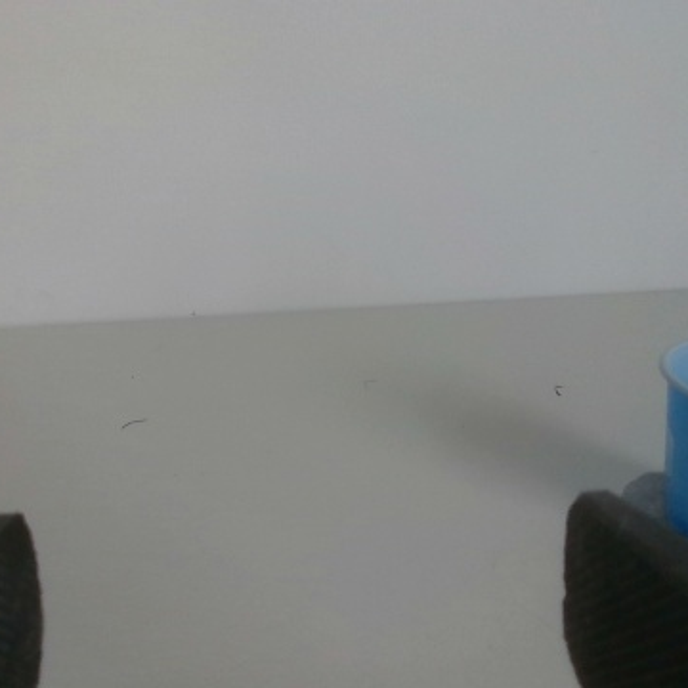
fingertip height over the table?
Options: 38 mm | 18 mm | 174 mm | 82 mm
174 mm
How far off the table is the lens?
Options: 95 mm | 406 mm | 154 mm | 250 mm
250 mm
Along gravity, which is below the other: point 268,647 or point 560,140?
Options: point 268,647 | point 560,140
point 268,647
